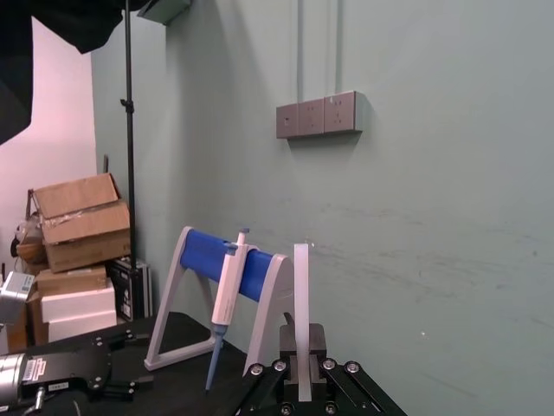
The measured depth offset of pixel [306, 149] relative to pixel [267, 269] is 429 mm.
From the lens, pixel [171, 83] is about 1470 mm away.
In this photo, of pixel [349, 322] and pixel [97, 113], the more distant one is pixel [97, 113].
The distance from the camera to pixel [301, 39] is 906 mm.
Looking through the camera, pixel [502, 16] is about 576 mm away.
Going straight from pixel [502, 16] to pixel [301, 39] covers 478 mm.
